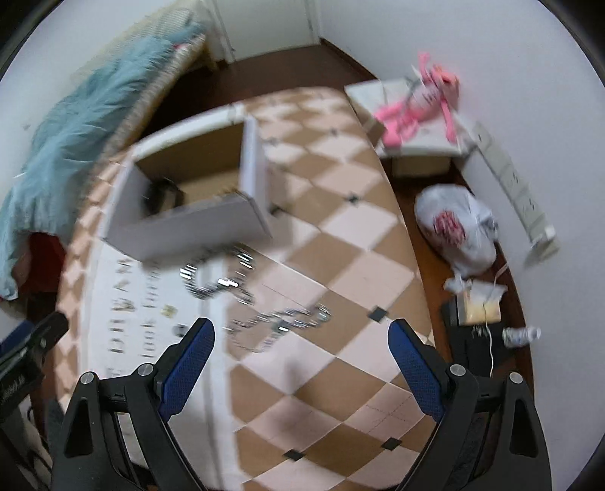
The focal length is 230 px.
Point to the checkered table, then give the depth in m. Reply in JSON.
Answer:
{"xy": [340, 264], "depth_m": 0.211}

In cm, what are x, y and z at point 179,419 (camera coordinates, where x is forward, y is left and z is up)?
(16.6, 12.1, -16.2)

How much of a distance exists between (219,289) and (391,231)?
6.99 inches

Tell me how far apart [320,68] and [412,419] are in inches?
73.56

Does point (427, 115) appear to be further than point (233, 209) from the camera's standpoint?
Yes

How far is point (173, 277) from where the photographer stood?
0.230m

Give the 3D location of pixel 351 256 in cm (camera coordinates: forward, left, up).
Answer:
(21.2, -4.7, 0.1)

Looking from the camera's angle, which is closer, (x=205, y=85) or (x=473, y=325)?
(x=473, y=325)

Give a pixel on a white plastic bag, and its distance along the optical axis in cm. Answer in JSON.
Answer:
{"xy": [458, 230], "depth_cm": 47.9}

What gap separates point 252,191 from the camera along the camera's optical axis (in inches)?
6.94

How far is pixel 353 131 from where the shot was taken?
0.282 meters

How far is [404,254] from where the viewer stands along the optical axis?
20.6 cm

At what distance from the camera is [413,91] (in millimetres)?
571

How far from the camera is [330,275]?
208 millimetres

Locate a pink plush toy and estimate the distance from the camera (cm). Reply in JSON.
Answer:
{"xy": [420, 110], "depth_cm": 59.0}

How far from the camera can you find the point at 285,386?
0.571ft

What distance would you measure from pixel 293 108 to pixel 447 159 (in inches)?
23.08

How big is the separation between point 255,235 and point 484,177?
73.7 cm

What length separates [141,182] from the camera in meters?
0.250

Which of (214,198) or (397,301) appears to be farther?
(214,198)
